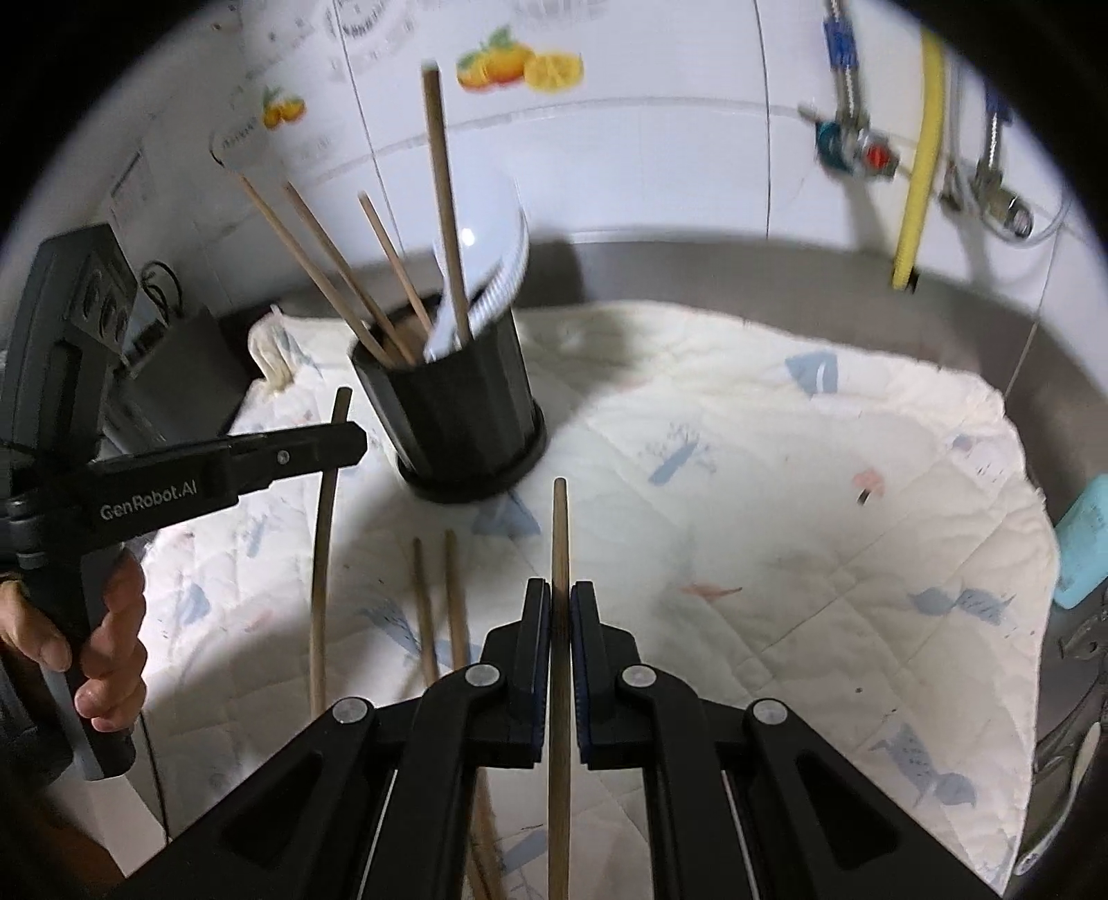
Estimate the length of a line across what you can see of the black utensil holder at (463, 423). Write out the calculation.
True size ≈ 9.5 cm
Edge pixels: (386, 430), (530, 387)
Apparent size = √((530 − 386)² + (430 − 387)²) = 150 px
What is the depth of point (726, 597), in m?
0.208
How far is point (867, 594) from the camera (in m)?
0.186
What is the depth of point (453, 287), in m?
0.188
